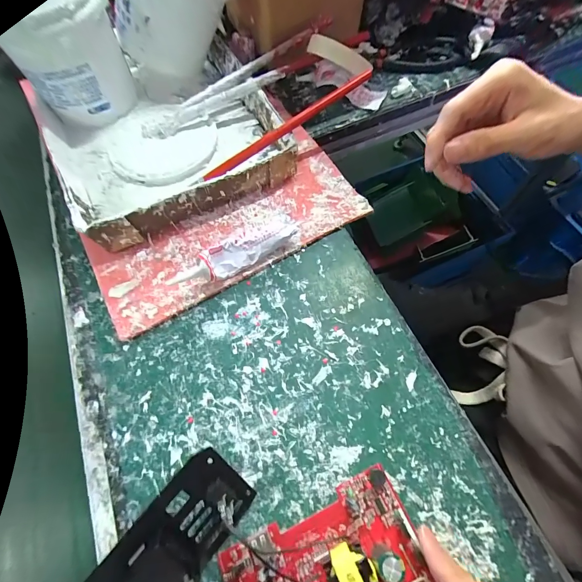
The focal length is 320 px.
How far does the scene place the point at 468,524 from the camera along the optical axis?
0.220 meters

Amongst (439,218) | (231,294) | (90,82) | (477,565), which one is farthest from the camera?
(439,218)

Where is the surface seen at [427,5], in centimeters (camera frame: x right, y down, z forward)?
(17.5, -36.4, 40.4)

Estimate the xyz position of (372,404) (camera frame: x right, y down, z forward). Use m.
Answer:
(0.066, 0.092, 0.256)

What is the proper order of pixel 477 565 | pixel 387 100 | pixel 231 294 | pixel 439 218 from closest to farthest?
pixel 477 565 → pixel 231 294 → pixel 387 100 → pixel 439 218

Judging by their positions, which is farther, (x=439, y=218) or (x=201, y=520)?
(x=439, y=218)

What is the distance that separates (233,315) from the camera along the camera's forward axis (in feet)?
0.961

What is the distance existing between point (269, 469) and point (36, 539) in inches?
42.47

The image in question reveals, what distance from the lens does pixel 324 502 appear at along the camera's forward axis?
0.746 ft

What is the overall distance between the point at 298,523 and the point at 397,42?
1.878ft

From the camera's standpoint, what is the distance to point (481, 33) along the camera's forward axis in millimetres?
432

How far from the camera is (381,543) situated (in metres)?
0.215

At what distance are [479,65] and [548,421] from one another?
1.459ft

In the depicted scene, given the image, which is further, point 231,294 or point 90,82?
point 90,82

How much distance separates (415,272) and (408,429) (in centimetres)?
87.2

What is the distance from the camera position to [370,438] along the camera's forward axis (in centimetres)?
24.5

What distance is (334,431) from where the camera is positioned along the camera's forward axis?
0.813ft

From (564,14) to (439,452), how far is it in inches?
25.08

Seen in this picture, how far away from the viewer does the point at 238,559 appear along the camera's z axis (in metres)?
0.212

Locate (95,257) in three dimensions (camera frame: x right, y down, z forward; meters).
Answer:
(-0.195, -0.033, 0.316)

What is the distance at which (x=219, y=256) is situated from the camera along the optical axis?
298mm

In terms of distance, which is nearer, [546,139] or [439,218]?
[546,139]

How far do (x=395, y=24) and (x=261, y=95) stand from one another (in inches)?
10.15
